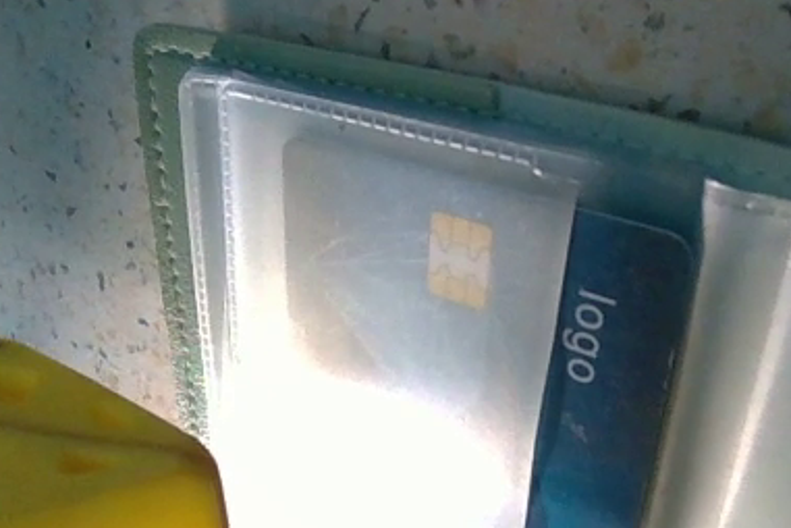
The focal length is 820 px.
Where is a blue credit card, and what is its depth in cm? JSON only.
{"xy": [630, 269], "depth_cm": 8.6}
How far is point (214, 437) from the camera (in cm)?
13.9
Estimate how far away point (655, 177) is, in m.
0.083
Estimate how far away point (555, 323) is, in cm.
9.3
